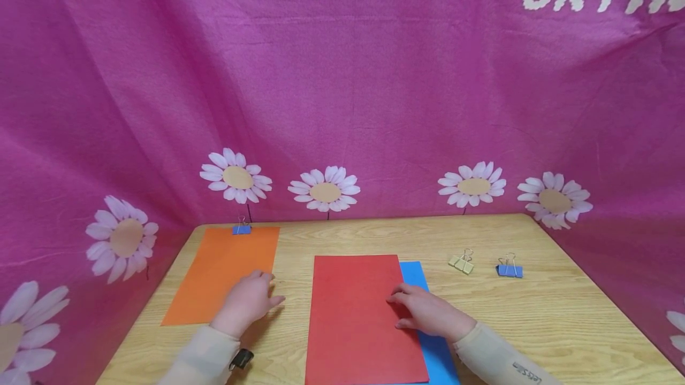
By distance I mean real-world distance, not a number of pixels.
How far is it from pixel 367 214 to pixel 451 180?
25.3cm

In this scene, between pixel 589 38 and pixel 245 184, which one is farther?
pixel 245 184

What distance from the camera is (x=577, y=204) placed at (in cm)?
61.9

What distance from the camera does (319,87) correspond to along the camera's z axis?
0.55m

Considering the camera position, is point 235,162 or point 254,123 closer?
point 254,123

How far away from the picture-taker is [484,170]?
2.159ft

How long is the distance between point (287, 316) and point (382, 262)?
0.25 m

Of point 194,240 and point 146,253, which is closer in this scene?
point 146,253

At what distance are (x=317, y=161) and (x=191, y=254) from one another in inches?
17.09

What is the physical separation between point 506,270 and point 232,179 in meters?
0.70

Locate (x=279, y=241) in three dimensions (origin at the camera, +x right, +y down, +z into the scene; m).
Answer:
(-0.161, 0.149, 0.742)

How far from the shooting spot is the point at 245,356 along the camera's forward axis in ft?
1.45

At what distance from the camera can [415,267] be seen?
2.119 feet

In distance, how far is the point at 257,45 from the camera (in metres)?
0.47

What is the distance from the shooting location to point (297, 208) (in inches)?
29.84

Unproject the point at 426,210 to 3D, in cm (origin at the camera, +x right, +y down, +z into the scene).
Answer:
(26.0, 5.8, 78.7)

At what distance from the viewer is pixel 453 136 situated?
1.965 feet

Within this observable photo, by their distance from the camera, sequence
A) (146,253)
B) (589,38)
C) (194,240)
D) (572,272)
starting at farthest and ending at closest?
(194,240) → (572,272) → (146,253) → (589,38)

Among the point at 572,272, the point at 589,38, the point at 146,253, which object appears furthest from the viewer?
the point at 572,272

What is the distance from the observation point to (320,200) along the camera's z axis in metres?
0.72

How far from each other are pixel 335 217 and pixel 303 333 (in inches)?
13.91

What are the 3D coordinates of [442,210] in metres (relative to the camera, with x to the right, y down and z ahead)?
(0.308, 0.057, 0.789)

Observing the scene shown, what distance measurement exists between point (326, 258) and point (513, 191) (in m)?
0.55
